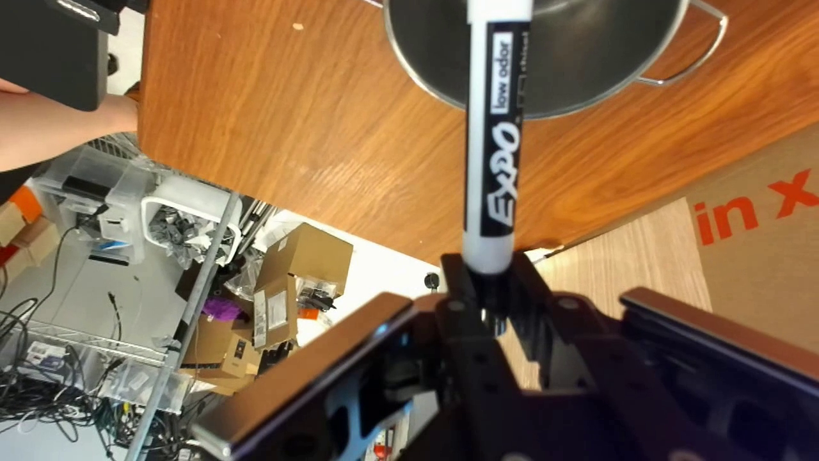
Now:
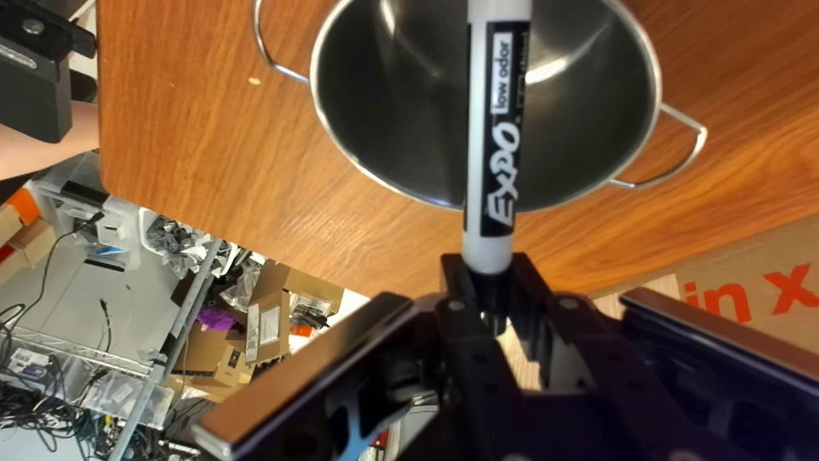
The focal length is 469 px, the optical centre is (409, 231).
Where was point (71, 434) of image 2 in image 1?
[91, 423]
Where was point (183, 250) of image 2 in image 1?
[186, 240]
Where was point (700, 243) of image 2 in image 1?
[708, 163]
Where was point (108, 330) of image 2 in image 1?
[118, 323]
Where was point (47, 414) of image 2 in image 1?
[67, 405]
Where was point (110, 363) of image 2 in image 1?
[125, 351]
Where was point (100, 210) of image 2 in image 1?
[103, 203]
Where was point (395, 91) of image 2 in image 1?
[439, 18]
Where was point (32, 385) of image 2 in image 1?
[52, 376]
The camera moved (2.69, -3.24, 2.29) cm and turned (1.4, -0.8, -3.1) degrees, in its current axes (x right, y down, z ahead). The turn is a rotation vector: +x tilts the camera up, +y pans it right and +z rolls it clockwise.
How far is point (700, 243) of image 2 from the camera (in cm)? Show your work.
In image 1: (708, 163)
Lens distortion: small
Corrected for the turn = (708, 163) rotated by (-1.4, 0.8, 3.1) degrees = (719, 191)
Disparity in y = 191 - 243 = -52 px
Pixels from centre = 191 - 231 = -40 px
Depth = (focal length * move down - pixels from centre * move ahead) / disparity = (469 * (-3.24) - (-40) * 2.29) / (-52) = (-1519.56 - (-91.6)) / (-52) = -1427.96 / (-52) = 27.5 cm
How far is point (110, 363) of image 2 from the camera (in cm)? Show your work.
In image 1: (125, 351)
Lens distortion: small
Corrected for the turn = (125, 351) rotated by (-1.4, 0.8, 3.1) degrees = (126, 347)
Disparity in x = 126 - 110 = 16 px
Pixels from centre = 126 - 409 = -283 px
Depth = (focal length * move right - pixels from centre * move ahead) / disparity = (469 * 2.69 - (-283) * 2.29) / 16 = (1261.61 - (-648.07)) / 16 = 1909.68 / 16 = 119.4 cm
